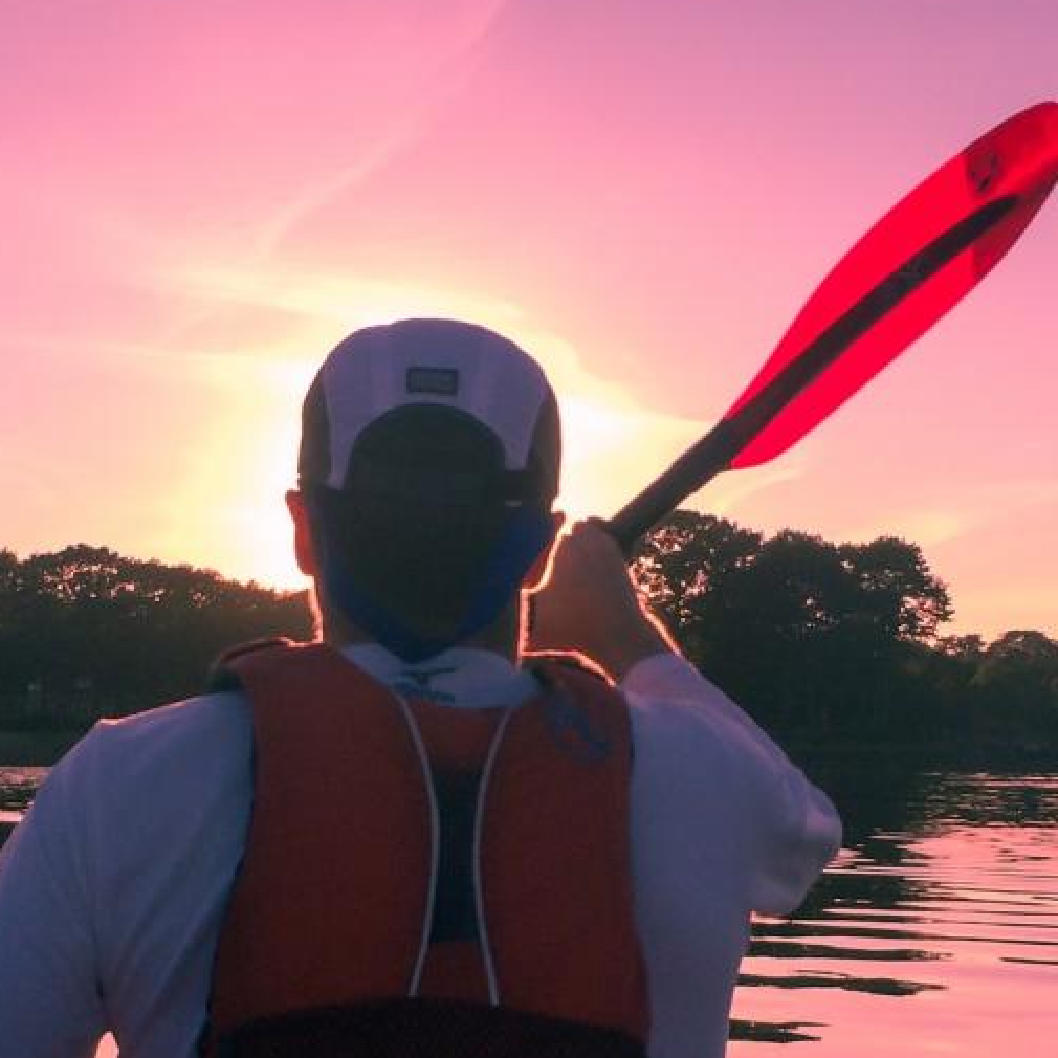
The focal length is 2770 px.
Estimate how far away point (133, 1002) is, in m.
2.06
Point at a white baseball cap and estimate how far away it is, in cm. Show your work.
Position in the image: (438, 390)
Endpoints: (309, 392), (558, 411)
Apparent size = sqrt((558 - 309)**2 + (411 - 392)**2) = 250 px
Actual size ~ 19.5 cm
Depth = focal length * actual size / apparent size = 2770 * 19.5 / 250 = 216.1 cm
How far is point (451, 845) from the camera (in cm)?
205.7
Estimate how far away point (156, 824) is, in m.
2.00
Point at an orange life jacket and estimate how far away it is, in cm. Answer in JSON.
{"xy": [428, 996], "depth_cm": 202.1}
